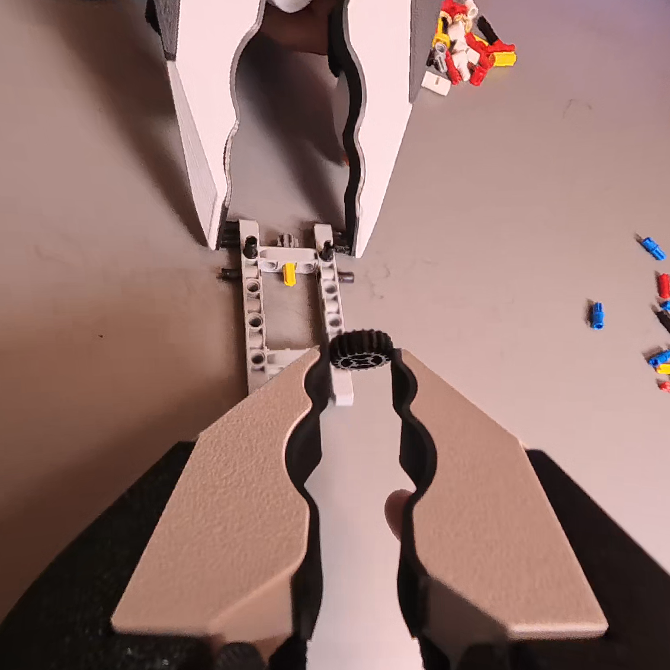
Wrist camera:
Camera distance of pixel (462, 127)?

29.0 centimetres

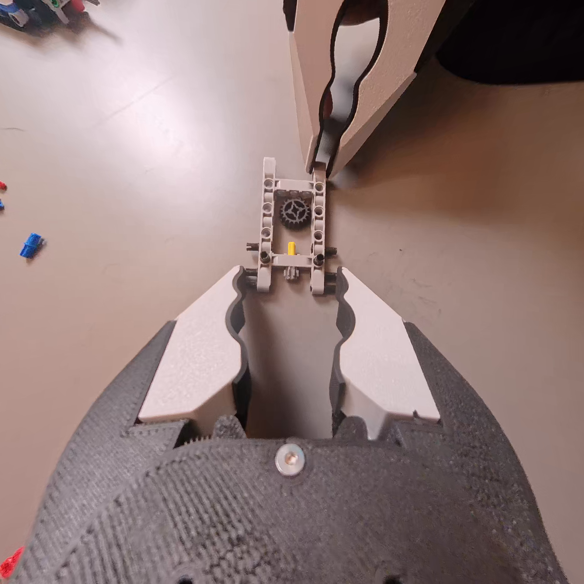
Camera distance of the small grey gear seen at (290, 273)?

15.1 centimetres

